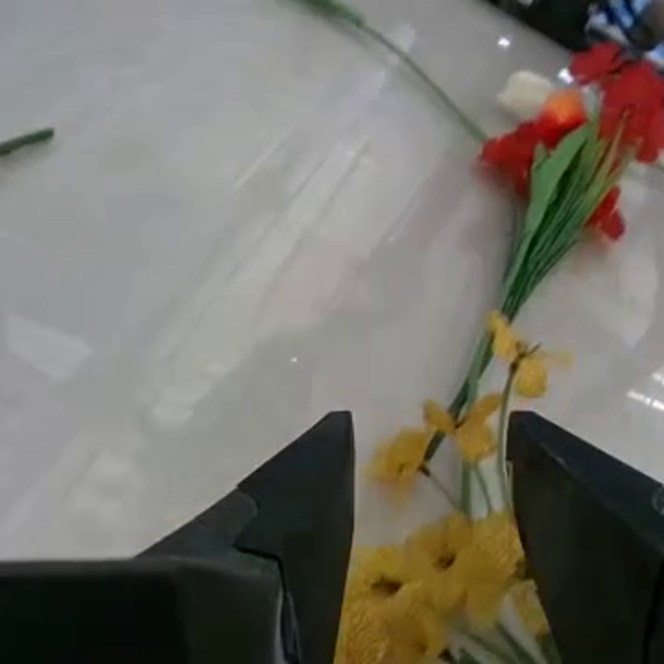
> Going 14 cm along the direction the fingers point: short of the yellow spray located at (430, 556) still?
No
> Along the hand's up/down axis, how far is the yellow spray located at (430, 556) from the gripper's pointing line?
9 cm down
